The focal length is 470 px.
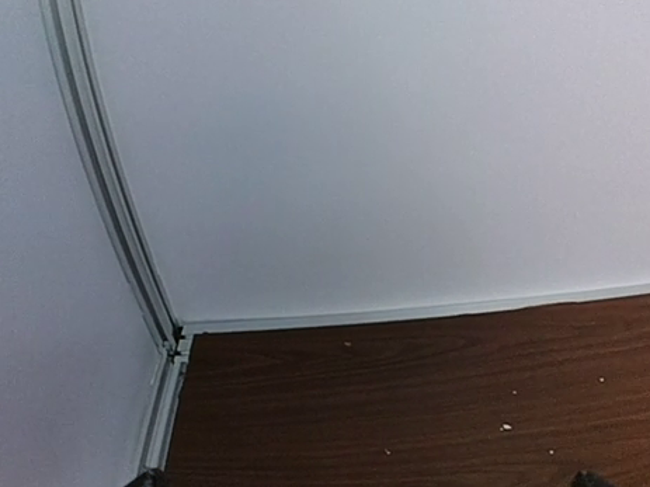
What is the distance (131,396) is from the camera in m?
0.512

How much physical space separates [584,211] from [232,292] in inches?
18.28

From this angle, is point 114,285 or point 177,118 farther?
point 114,285

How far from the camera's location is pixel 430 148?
0.494m

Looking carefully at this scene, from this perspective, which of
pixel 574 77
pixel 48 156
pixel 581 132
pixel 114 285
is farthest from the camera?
pixel 114 285

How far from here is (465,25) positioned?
16.58 inches

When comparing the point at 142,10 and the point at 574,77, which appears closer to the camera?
the point at 142,10

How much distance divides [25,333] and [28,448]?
95mm

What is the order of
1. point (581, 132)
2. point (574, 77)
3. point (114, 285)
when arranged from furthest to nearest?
point (114, 285), point (581, 132), point (574, 77)

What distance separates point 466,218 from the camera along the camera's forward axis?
54.1 cm

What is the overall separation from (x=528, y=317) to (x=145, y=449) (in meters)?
0.493

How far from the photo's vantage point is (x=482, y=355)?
0.523 metres

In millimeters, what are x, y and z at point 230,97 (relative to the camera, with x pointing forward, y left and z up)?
(466, 98, 149)

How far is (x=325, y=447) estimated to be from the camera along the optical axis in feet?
1.472

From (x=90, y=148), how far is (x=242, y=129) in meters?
0.167

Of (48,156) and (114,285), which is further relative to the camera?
(114,285)

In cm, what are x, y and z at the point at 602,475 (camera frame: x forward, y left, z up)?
(37.0, -27.0, -22.9)

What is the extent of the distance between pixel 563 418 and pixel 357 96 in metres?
0.403

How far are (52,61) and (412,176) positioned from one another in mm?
400

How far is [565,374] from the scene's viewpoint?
1.581ft

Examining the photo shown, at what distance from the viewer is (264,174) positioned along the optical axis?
1.687 feet

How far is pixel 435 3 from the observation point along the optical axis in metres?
0.410

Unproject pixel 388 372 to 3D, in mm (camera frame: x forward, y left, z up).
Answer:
(522, -71, -147)
